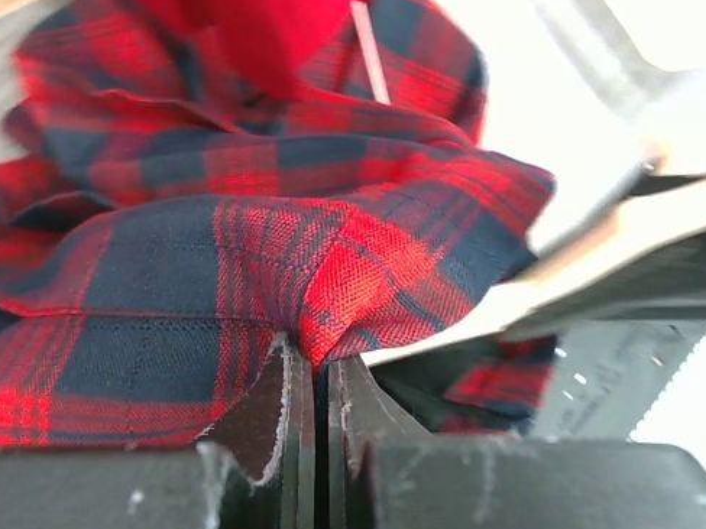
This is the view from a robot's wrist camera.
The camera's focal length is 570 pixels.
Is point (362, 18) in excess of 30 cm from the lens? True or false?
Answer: True.
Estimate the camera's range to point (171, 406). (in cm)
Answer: 17.9
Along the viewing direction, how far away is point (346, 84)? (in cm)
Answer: 40.8
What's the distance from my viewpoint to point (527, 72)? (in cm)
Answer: 48.8
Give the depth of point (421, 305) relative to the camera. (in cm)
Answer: 14.3
